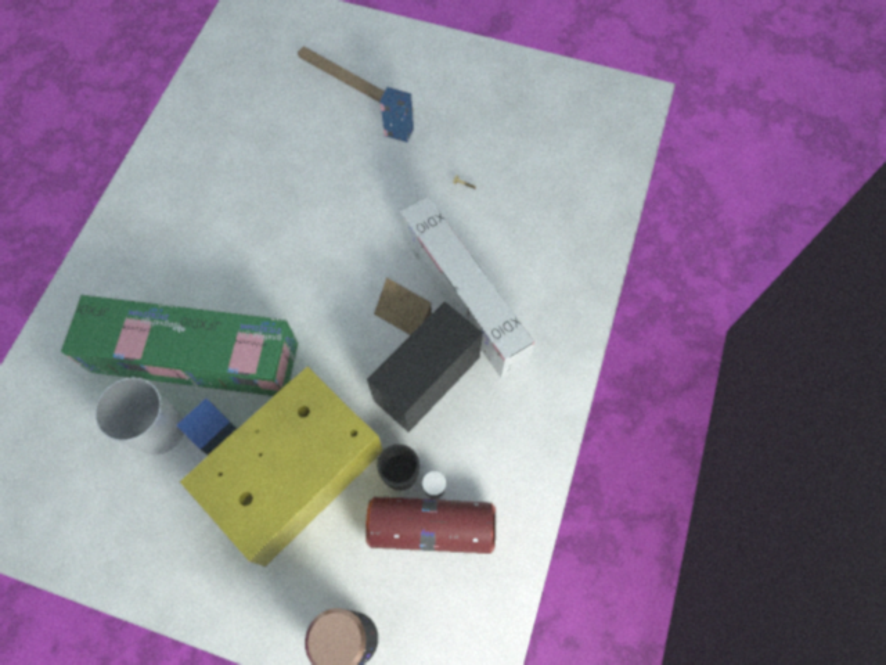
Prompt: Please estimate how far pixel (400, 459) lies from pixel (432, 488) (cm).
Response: 5.5 centimetres

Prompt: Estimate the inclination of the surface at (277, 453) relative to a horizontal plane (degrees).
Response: 0 deg

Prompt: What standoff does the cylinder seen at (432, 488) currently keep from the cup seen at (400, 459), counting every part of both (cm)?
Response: 0.7 centimetres

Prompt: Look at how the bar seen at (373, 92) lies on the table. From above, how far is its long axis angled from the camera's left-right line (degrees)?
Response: 35 deg

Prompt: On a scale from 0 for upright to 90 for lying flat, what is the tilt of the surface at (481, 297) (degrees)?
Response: 90 deg

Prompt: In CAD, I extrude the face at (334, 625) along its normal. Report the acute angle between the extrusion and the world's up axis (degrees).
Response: 0 deg

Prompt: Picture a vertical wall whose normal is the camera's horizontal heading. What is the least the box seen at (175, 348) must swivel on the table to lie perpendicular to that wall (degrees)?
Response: 81 deg

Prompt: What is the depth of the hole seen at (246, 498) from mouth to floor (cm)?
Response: 1.8 centimetres

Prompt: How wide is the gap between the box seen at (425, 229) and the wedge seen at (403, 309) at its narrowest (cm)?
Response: 2.6 centimetres

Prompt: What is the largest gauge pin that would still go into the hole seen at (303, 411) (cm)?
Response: 1.3 centimetres

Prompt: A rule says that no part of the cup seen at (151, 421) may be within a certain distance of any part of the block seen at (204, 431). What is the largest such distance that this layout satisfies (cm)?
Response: 0.6 centimetres

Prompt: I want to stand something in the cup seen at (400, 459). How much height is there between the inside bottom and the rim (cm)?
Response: 3.3 centimetres

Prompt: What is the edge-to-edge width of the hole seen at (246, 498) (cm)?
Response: 1.4 centimetres

